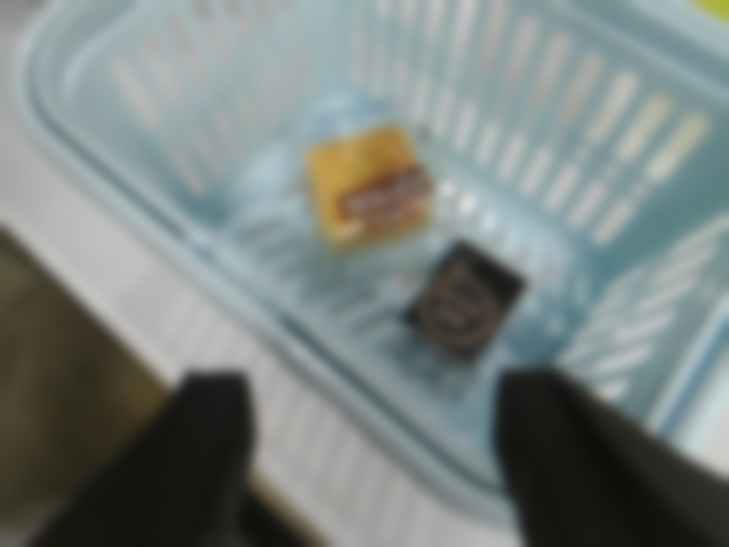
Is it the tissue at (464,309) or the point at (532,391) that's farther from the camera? the tissue at (464,309)
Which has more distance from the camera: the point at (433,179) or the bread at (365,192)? the point at (433,179)
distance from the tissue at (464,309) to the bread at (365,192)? 10.0 centimeters
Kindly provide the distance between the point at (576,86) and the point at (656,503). 27.4 centimeters
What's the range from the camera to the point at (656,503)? 7.0 centimeters
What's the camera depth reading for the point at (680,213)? 30.0 centimeters
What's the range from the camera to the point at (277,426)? 36.8 centimeters
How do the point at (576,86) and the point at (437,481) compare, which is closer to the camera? the point at (437,481)
